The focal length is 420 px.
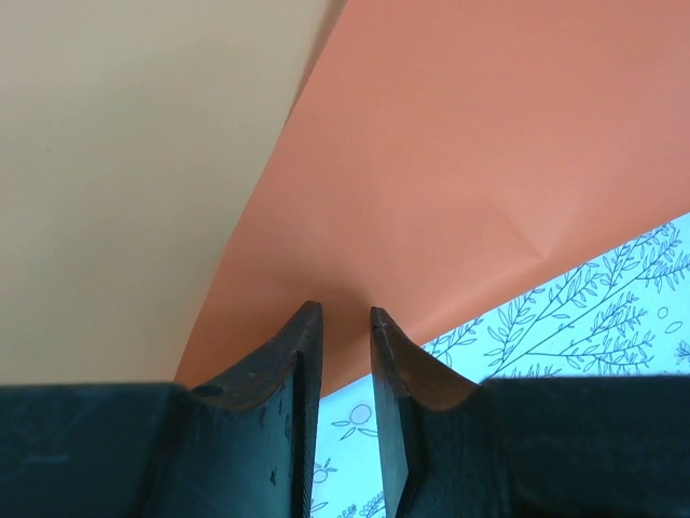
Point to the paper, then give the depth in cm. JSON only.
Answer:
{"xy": [486, 163], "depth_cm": 16.7}

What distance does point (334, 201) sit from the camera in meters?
0.15

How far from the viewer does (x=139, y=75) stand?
0.13m

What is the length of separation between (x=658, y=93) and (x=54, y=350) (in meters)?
0.26

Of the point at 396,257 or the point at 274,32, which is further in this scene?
the point at 396,257

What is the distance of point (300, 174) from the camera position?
0.15 m

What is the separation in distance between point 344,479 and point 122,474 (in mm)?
152

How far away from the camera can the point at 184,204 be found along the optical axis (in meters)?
0.14

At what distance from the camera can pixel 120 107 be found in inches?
5.09

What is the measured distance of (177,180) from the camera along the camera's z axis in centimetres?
13.6

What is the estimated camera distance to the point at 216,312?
143mm

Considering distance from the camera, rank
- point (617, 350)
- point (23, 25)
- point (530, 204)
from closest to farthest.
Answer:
1. point (23, 25)
2. point (530, 204)
3. point (617, 350)

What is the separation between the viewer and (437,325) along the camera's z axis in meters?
0.17

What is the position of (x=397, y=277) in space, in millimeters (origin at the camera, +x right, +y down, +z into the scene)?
(21, 7, 161)

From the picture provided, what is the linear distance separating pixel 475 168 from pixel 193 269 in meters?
0.11

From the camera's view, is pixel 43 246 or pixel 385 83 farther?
pixel 385 83

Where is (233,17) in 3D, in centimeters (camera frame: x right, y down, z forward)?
(-3.5, -7.8, 13.6)

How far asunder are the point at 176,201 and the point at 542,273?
0.486 feet
